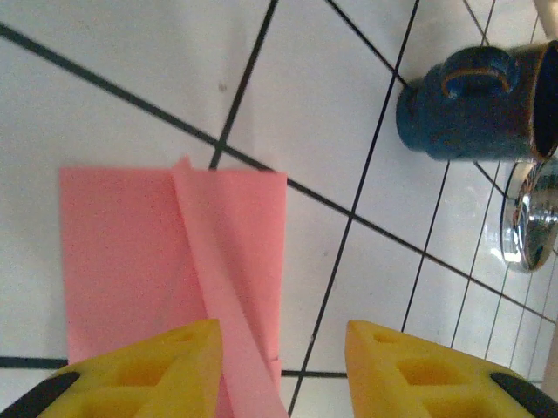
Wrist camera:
From the camera, how far is the paper plane near (174, 261)? Use centimeters.
14.6 centimetres.
The mug near (475, 104) — depth? Use centimeters.
18.5 centimetres.
how far away is the paper plane near (174, 261) from the mug near (475, 104)
Use centimeters.
17.5 centimetres.
